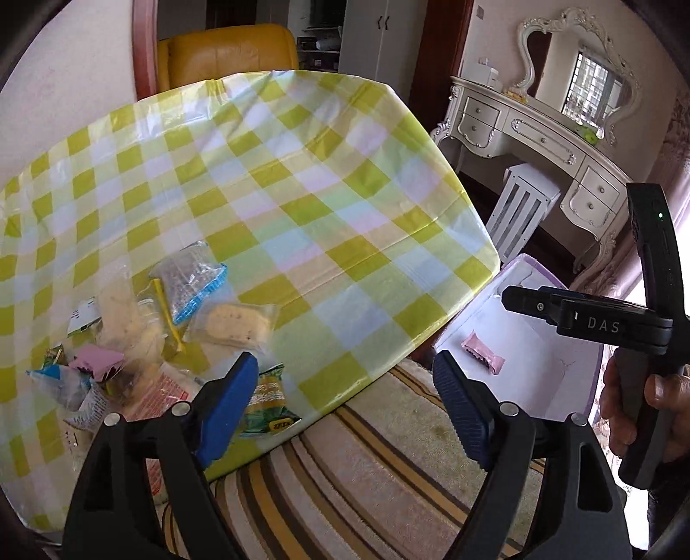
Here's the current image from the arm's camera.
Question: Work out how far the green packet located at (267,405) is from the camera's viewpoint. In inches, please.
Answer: Looking through the camera, the green packet located at (267,405) is about 7.1 in away.

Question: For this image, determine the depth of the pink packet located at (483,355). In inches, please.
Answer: In camera coordinates, the pink packet located at (483,355) has a depth of 14.6 in.

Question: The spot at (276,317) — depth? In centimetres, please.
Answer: The spot at (276,317) lies at roughly 24.0 cm from the camera.

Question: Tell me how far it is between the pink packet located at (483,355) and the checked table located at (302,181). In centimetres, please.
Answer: The distance separating the pink packet located at (483,355) and the checked table located at (302,181) is roughly 39.7 cm.

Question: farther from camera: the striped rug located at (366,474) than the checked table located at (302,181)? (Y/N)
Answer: N

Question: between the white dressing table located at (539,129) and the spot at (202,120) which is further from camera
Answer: For the white dressing table located at (539,129) versus the spot at (202,120), the deeper object is the white dressing table located at (539,129).

